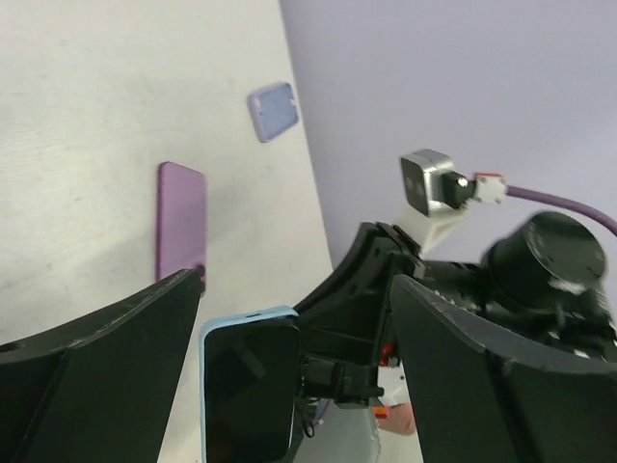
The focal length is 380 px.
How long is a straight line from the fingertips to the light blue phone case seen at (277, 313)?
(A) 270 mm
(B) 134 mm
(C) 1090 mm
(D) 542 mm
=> (B) 134 mm
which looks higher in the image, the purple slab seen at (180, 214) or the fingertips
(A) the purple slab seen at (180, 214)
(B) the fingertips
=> (A) the purple slab seen at (180, 214)
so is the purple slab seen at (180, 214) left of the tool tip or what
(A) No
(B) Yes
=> (B) Yes
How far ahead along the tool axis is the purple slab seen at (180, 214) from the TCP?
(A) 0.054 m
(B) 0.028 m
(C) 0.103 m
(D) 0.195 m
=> (D) 0.195 m
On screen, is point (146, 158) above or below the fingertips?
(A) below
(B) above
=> (B) above
